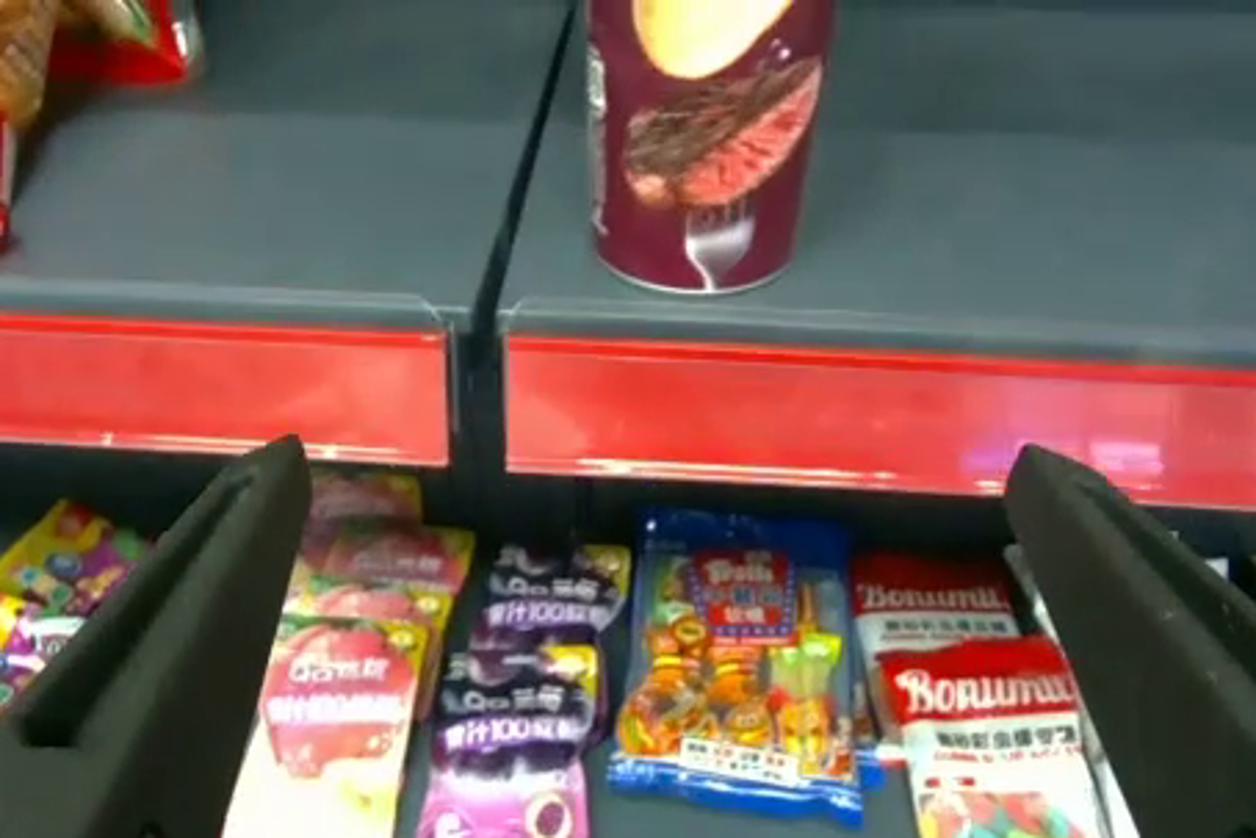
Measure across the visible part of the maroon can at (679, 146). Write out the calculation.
Actual span ≈ 6.1 cm
Opposite edges: (590, 146), (809, 146)
Span in the image = 809 - 590 = 219 px
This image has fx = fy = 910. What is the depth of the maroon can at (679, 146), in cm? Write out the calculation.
Depth = focal length · actual span / span in the image = 910 · 6.1 / 219 = 25.3 cm
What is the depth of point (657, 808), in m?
0.58
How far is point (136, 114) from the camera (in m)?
0.37
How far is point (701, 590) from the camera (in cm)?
65.3
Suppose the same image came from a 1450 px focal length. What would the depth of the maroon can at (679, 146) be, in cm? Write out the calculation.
Depth = focal length · actual span / span in the image = 1450 · 6.1 / 219 = 40.4 cm
